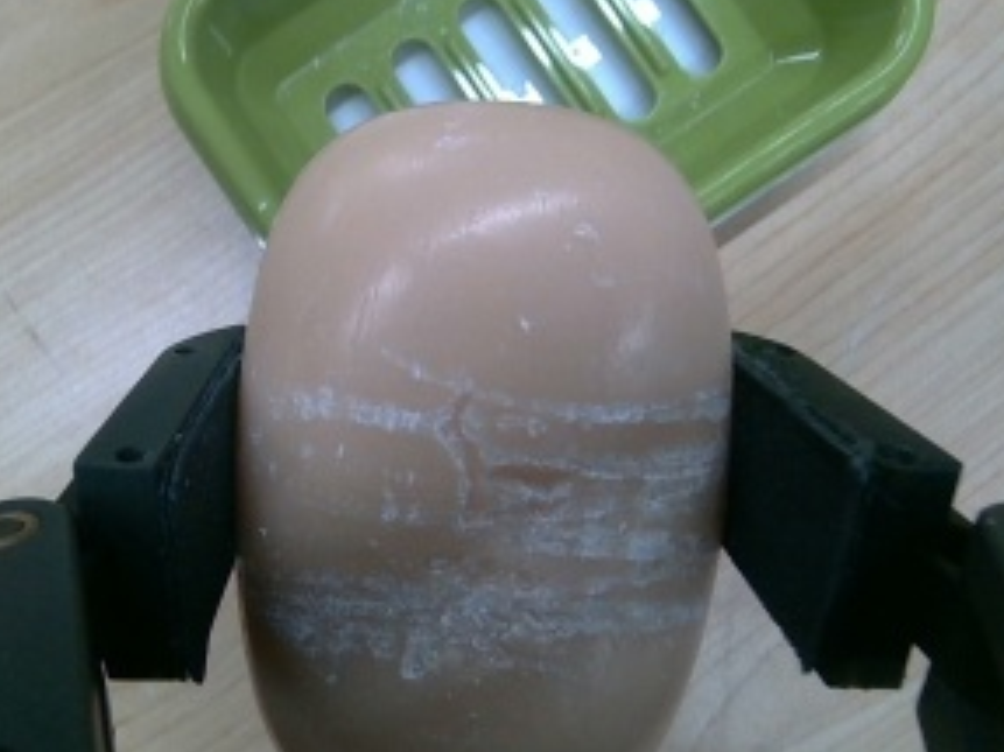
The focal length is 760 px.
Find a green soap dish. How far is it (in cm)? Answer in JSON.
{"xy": [732, 47], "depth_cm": 16.9}
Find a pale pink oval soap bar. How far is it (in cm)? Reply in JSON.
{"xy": [484, 376], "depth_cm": 6.8}
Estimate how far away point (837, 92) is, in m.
0.141
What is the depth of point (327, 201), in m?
0.075
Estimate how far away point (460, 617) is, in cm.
7.1
